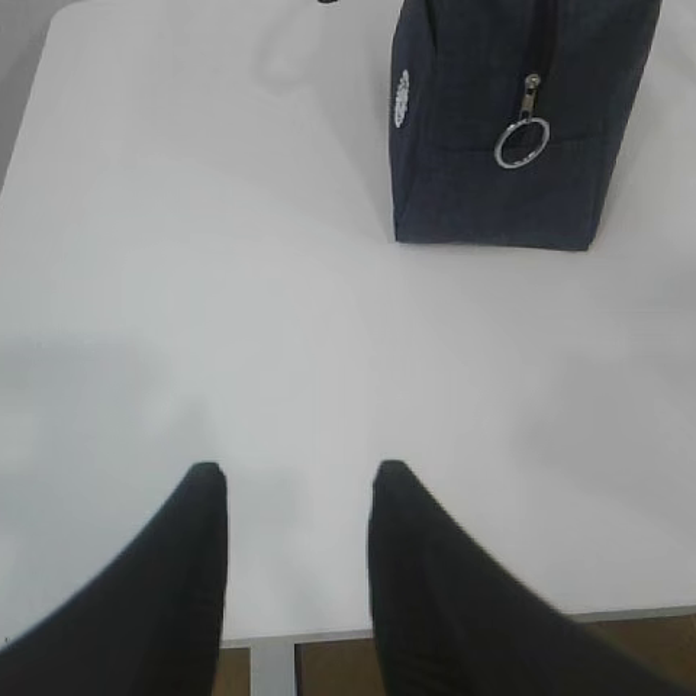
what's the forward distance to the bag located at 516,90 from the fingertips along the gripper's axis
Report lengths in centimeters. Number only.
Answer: 28.6
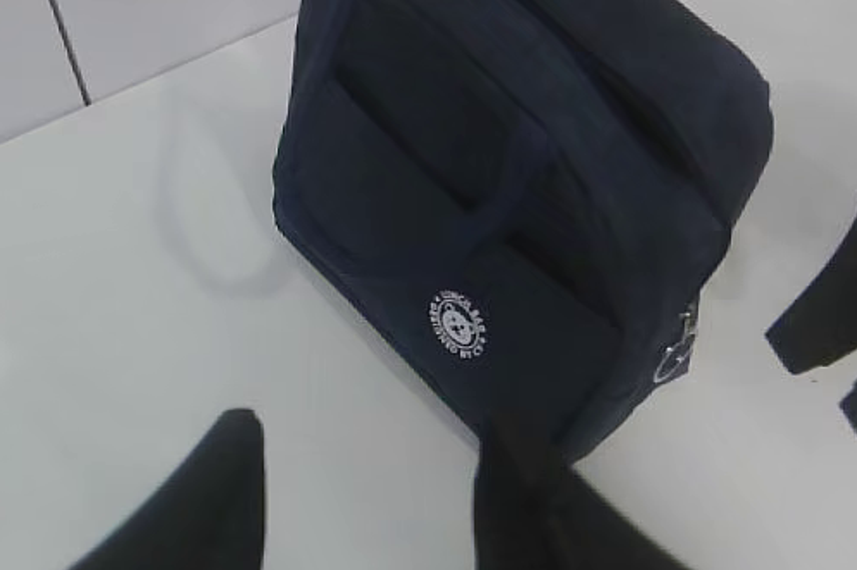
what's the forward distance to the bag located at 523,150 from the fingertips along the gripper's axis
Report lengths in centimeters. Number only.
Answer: 21.9
